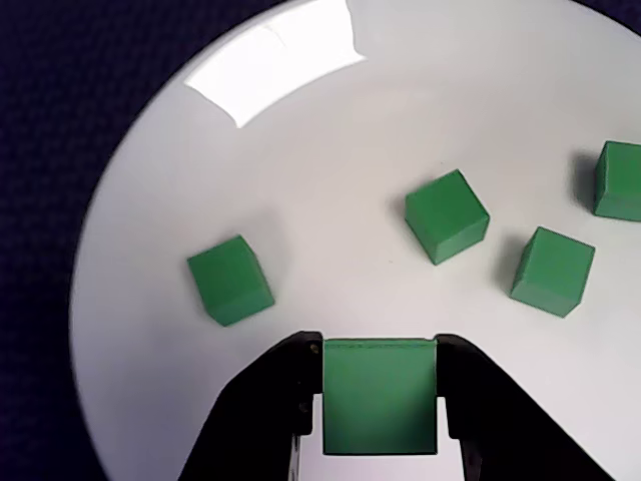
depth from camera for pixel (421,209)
Roughly 19.4 cm
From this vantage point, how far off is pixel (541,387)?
Roughly 19.0 cm
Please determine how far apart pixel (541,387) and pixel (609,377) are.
Roughly 3.0 cm
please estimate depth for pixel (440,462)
Roughly 18.3 cm
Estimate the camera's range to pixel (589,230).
Roughly 21.3 cm
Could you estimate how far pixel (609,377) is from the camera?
Roughly 19.0 cm
